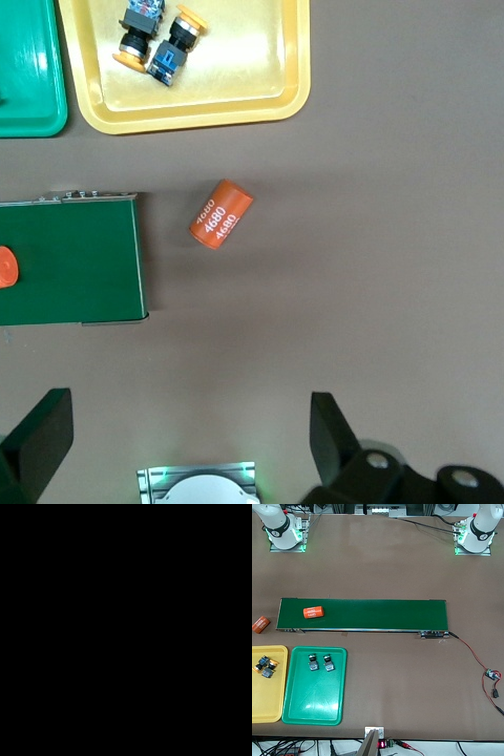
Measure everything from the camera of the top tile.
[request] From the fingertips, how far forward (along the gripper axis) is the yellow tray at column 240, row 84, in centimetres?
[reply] Approximately 34.8 centimetres
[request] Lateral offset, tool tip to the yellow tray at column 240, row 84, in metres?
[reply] Right by 0.037 metres
